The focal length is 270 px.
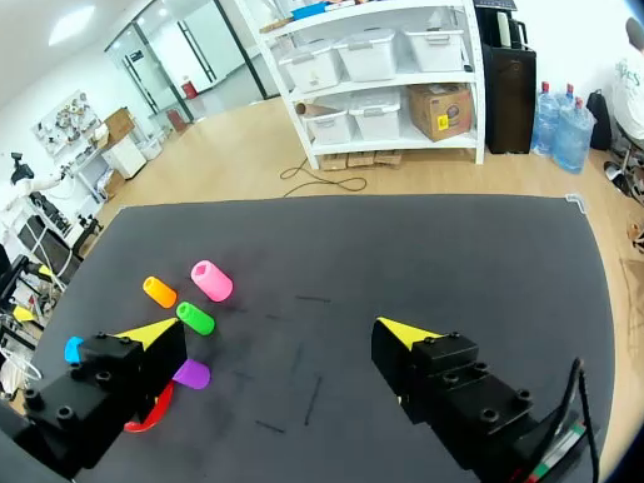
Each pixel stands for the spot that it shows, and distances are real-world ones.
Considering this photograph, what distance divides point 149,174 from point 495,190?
3.709 metres

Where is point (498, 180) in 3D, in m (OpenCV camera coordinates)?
(0.995, -0.318, 1.208)

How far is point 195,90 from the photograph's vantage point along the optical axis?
330.7 centimetres

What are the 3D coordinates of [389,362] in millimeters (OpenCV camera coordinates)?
(30, 51, 101)

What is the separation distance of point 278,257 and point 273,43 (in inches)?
55.68

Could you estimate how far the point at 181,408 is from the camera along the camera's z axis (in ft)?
0.841

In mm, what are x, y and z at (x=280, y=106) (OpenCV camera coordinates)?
(-452, -1584, 2803)

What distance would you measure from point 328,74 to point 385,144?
1.676 feet

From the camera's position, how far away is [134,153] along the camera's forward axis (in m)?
3.136

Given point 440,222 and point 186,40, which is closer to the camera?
point 440,222

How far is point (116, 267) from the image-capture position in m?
0.503

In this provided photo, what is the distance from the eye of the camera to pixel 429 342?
86 millimetres

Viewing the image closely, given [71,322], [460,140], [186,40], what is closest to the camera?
[71,322]

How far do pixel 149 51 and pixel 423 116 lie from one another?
4.216m

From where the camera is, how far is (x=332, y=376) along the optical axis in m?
0.252

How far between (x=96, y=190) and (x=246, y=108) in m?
2.689

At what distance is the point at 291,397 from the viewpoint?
0.807 ft

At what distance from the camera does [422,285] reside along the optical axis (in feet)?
0.940

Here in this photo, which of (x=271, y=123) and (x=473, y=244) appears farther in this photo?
(x=271, y=123)

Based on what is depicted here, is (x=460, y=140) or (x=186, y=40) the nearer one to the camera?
(x=460, y=140)

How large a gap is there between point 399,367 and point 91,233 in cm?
340.4

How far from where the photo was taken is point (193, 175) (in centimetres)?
235.8

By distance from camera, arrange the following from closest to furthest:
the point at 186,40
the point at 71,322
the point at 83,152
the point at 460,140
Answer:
the point at 71,322
the point at 460,140
the point at 186,40
the point at 83,152
